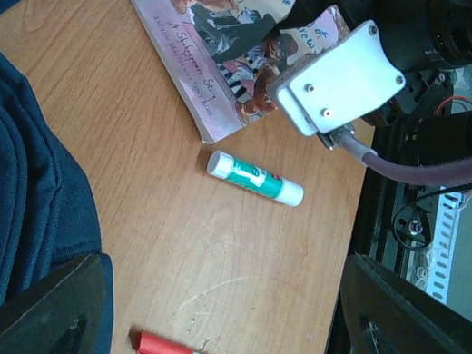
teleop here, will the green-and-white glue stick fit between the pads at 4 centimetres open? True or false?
true
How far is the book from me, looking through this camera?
29.3 centimetres or so.
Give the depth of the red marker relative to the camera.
It's roughly 23.9 centimetres from the lens.
